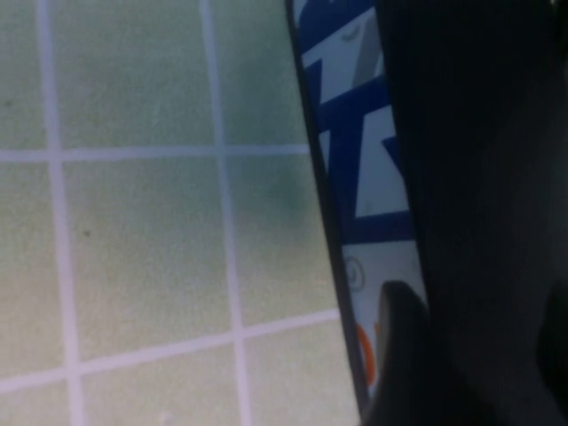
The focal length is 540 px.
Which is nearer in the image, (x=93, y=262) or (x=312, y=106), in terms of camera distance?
(x=93, y=262)

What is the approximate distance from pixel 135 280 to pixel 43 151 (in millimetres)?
38

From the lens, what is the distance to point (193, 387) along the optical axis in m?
0.142

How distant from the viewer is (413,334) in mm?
85

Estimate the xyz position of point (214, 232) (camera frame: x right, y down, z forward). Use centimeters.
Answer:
(-1.9, 0.2, 14.9)

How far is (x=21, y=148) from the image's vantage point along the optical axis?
13.0 centimetres

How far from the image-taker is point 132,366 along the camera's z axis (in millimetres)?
135

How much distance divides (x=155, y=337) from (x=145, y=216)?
0.102ft

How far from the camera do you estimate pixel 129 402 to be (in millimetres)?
133

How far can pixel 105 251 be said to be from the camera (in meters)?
0.135

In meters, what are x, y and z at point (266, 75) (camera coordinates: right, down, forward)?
(-0.005, -0.045, 0.162)

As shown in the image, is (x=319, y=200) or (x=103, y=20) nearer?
(x=103, y=20)

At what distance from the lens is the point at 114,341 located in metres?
0.134

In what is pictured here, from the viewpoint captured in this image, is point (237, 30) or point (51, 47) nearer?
point (51, 47)

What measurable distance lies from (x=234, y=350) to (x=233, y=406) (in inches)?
0.58

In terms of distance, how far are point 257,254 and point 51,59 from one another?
0.242 feet

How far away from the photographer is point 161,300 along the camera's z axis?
140mm

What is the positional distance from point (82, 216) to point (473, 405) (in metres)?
0.104

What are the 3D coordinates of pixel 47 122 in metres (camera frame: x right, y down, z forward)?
(-0.058, -0.025, 0.133)

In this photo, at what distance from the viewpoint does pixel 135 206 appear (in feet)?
0.458

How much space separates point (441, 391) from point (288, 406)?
0.097 meters
